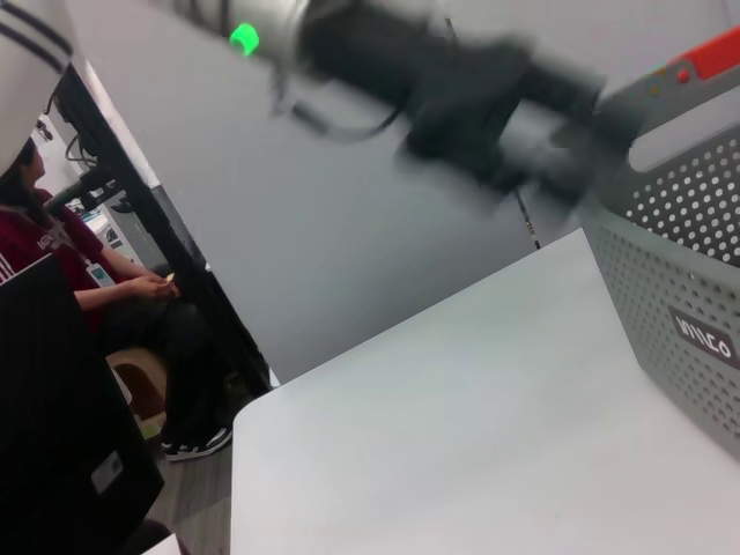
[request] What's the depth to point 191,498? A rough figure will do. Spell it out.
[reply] Eighty-six inches.
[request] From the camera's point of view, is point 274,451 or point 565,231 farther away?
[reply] Point 565,231.
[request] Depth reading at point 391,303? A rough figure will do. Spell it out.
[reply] Thirty-six inches.
